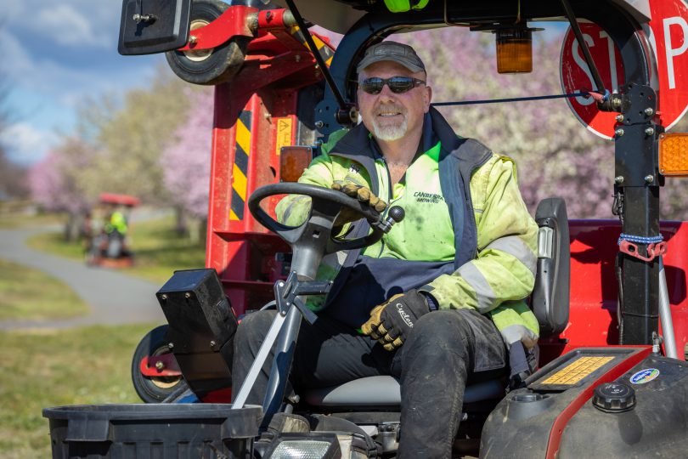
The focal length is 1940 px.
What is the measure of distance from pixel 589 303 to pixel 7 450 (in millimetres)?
6527

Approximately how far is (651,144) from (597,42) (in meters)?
0.77

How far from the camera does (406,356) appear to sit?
5.73m

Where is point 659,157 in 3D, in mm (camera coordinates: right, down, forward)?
(1048, -238, 6441)

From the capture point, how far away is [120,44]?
5898 mm

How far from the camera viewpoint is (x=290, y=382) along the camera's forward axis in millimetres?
6473

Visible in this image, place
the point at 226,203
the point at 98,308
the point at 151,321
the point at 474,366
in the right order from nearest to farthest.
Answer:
the point at 474,366 < the point at 226,203 < the point at 151,321 < the point at 98,308

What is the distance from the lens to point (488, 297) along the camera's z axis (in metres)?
6.22

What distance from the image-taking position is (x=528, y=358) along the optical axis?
6426mm

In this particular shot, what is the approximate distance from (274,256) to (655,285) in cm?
322

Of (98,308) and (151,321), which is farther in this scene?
(98,308)

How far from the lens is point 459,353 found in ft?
18.6

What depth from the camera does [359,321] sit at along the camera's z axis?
6.48 m

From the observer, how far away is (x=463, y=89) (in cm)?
3503

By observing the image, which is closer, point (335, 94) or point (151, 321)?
point (335, 94)

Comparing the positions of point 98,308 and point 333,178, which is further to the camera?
point 98,308

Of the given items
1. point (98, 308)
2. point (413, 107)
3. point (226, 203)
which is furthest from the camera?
point (98, 308)

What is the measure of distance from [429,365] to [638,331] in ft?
3.96

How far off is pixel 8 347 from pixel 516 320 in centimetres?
2003

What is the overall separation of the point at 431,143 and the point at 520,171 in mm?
26100

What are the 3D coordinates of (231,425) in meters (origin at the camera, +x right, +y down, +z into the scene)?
(-0.28, 0.48, 4.78)

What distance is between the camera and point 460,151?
6.78m

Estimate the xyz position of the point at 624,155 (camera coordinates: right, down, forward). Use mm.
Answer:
(951, -249, 6574)
